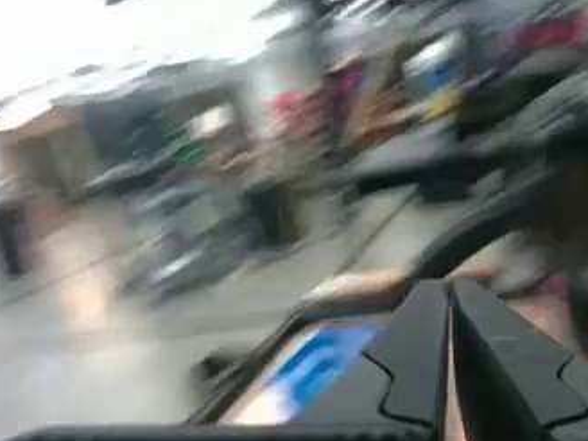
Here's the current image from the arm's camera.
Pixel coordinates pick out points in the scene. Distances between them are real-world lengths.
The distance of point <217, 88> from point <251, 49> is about 35 centimetres.
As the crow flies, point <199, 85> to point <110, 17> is 71 centimetres.
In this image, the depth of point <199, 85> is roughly 406 centimetres.
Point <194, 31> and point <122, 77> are 57 centimetres apart.
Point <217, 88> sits 405 centimetres from the camera.
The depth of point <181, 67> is 405 centimetres.
